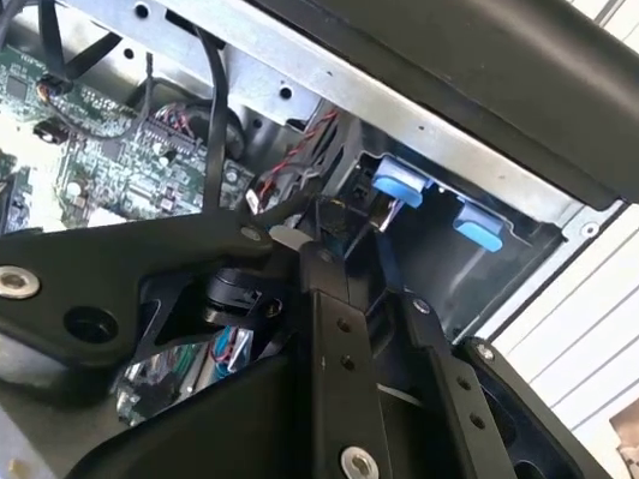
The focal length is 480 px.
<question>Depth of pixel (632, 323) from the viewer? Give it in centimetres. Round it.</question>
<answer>37</answer>
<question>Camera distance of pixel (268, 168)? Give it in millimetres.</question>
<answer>310</answer>
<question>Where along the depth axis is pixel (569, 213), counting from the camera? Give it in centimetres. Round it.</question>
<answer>14</answer>
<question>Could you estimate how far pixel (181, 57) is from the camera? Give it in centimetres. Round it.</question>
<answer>19</answer>
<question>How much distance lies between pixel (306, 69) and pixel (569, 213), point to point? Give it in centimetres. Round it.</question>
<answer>9</answer>
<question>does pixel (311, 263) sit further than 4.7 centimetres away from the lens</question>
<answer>yes</answer>
